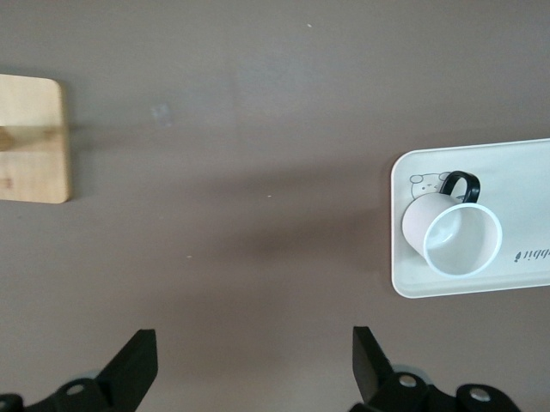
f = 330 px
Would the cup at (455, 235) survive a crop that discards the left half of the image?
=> yes
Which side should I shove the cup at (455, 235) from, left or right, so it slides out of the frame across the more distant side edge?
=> right
